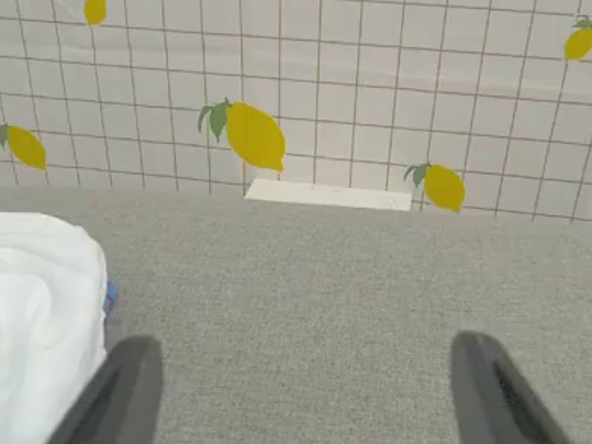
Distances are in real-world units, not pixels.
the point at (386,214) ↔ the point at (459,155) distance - 51.3 centimetres
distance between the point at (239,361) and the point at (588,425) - 14.8 centimetres
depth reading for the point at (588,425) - 29.1 centimetres
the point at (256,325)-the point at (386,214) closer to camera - the point at (256,325)
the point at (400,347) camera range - 33.5 centimetres
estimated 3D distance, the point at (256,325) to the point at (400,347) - 6.9 centimetres
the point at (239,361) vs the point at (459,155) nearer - the point at (239,361)
